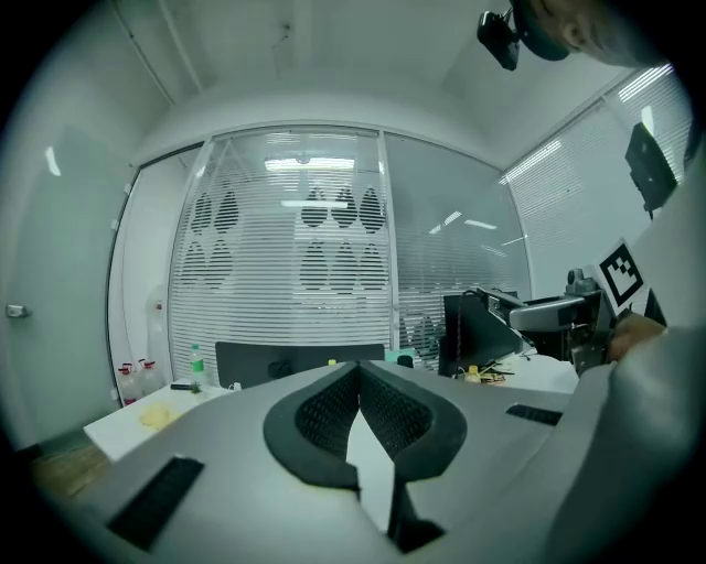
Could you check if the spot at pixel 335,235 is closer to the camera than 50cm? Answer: no
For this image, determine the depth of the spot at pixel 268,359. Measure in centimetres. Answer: 64.3cm
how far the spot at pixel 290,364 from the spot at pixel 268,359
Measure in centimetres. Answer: 10.1cm
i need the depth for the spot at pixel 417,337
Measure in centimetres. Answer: 82.5cm
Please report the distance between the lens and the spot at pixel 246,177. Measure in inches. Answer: 30.6in
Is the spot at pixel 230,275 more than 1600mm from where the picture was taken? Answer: no
